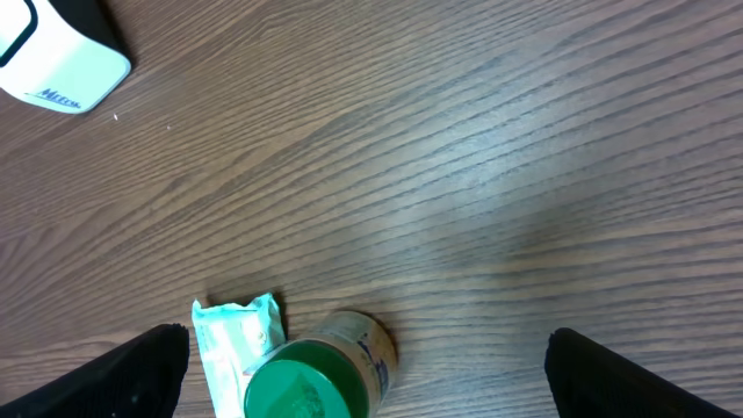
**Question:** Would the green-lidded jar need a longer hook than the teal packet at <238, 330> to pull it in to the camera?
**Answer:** No.

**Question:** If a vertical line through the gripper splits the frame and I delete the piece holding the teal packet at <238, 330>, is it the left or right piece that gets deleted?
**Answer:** Left.

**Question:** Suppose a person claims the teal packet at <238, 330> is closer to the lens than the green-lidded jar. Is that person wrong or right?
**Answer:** Wrong.

